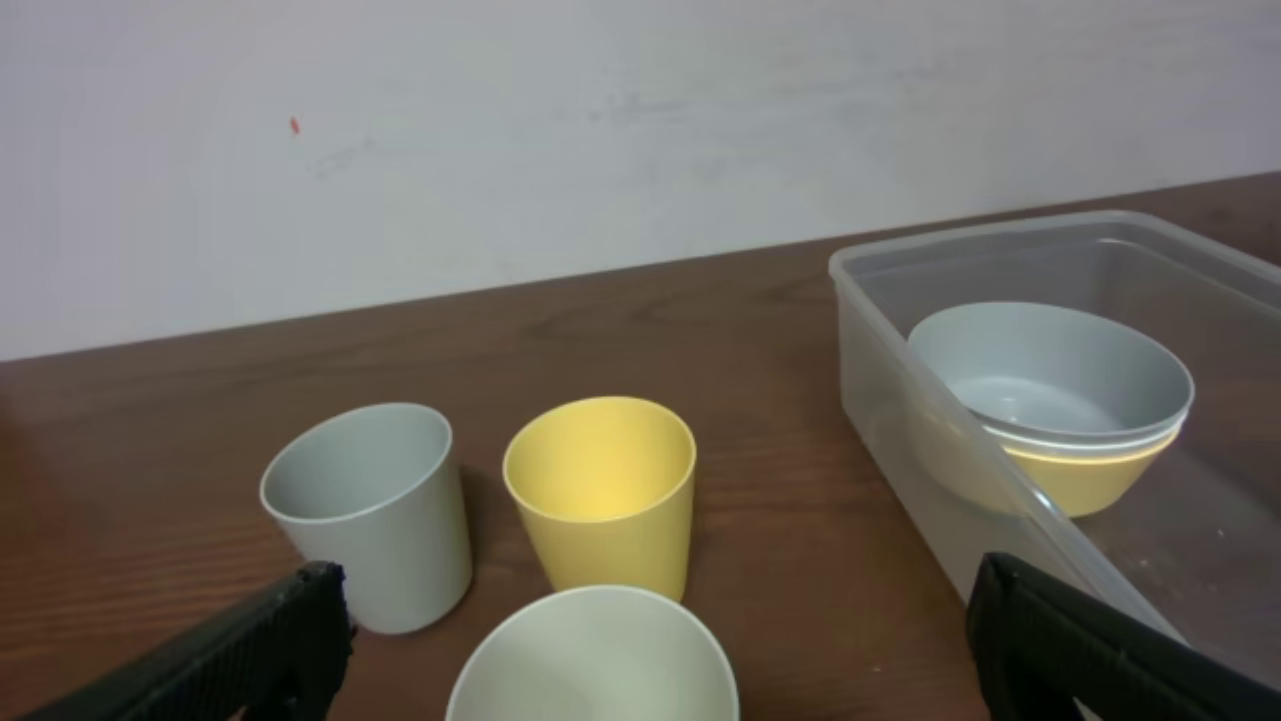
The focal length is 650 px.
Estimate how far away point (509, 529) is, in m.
0.34
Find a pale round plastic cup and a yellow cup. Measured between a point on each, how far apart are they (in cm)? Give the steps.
Pale round plastic cup: at (357, 491), depth ≈ 30.5 cm
Yellow cup: at (597, 463), depth ≈ 30.0 cm
Offset in the image plane ≈ 11.5 cm
Depth offset = 30.5 - 30.0 = 0.5 cm
Distance = sqrt(offset in the image plane^2 + depth offset^2) = sqrt(11.5^2 + 0.5^2) = 11.5 cm
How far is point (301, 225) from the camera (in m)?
0.54
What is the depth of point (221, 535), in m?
0.36
